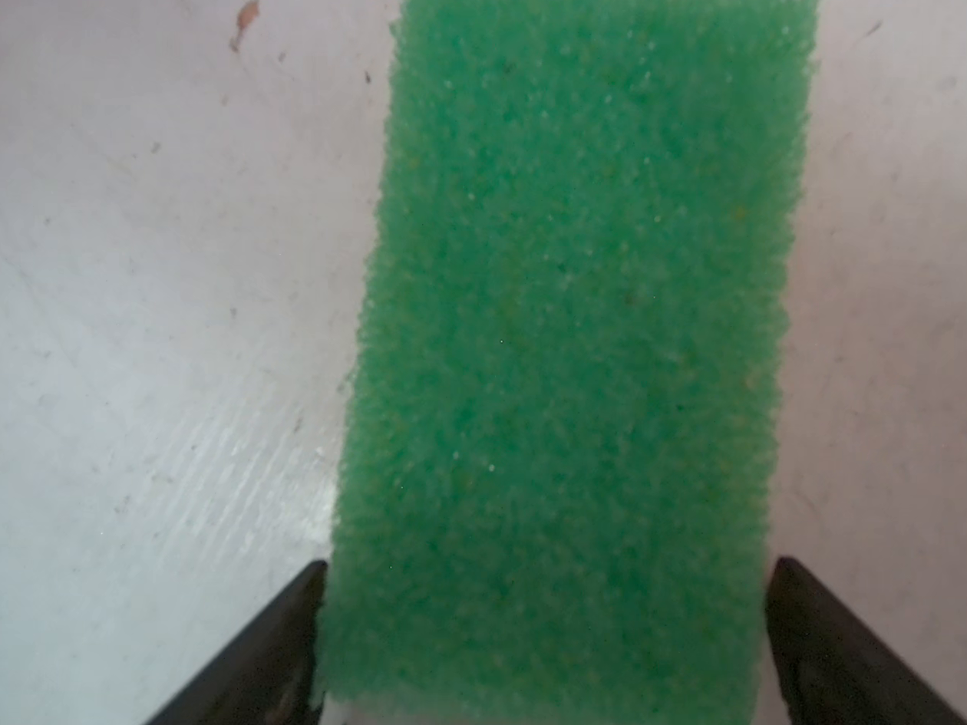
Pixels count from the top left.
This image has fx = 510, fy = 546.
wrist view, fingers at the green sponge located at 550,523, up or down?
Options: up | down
up
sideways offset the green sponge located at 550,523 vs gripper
0.2cm right.
